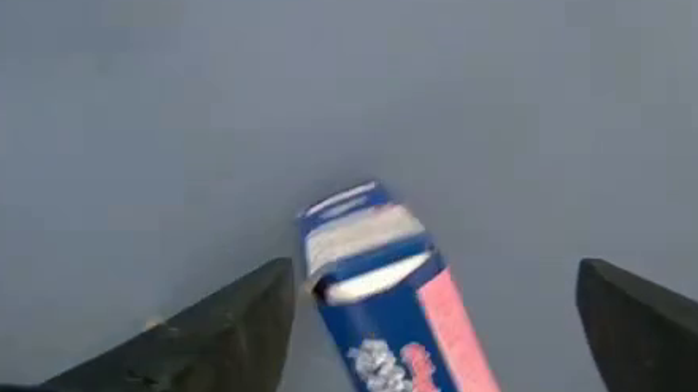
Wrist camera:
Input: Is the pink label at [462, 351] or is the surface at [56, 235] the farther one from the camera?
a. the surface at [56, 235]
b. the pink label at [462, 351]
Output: a
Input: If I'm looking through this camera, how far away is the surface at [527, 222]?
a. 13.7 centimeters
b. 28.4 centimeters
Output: b
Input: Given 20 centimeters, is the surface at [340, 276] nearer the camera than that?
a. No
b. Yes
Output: b
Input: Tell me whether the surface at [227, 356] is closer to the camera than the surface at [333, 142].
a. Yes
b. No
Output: a
